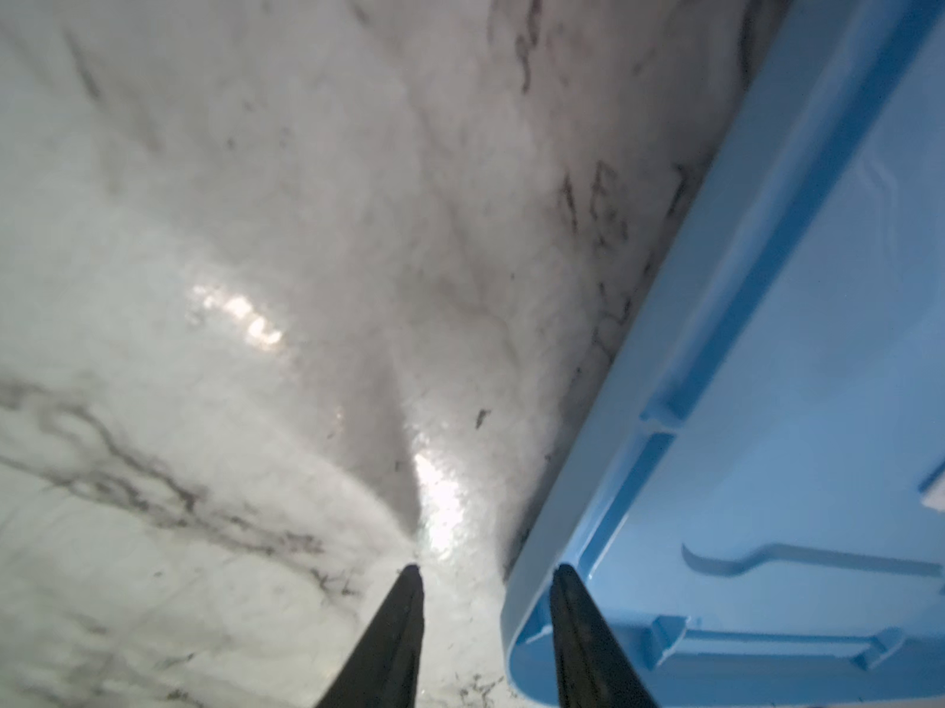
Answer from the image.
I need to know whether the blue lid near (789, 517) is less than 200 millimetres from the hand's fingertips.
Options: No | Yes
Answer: Yes
